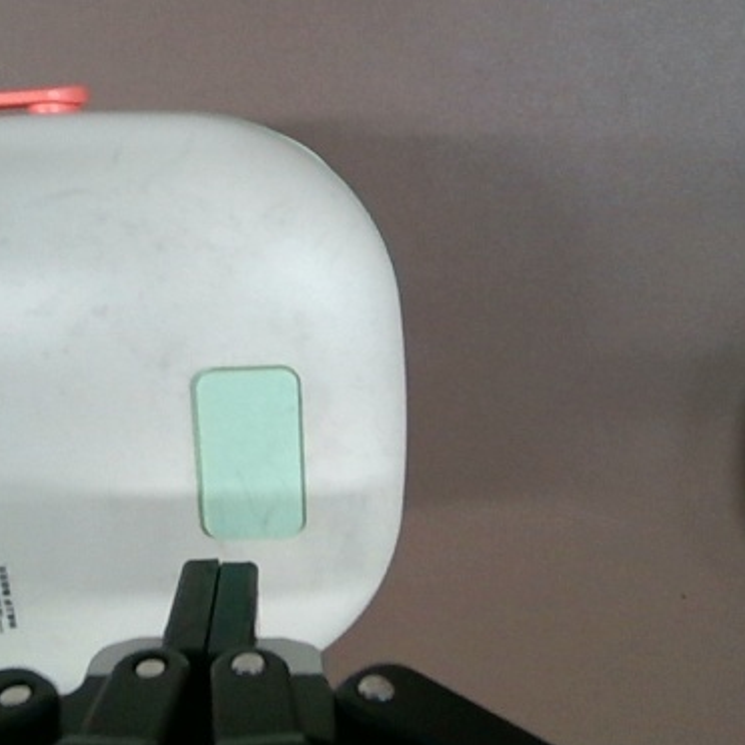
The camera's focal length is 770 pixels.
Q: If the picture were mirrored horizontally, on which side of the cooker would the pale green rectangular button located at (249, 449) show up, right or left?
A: left
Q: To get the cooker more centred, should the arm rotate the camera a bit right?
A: no
